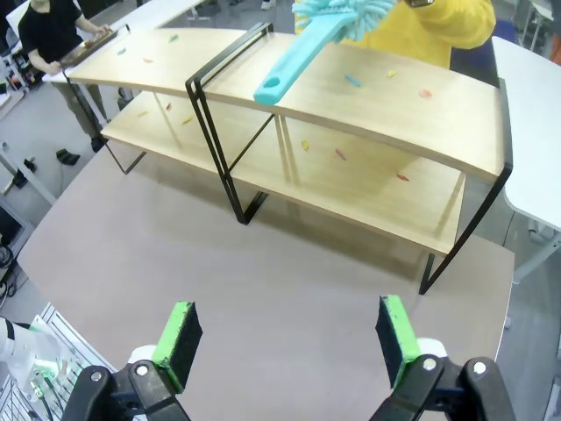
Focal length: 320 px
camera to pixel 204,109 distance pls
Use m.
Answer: 0.426
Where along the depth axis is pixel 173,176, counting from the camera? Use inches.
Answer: 31.0
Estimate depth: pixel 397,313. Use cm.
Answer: 11.2
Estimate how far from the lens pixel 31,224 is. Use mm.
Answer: 1818
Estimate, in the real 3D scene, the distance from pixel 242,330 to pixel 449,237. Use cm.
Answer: 39.5
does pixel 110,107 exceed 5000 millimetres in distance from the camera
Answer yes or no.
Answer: no
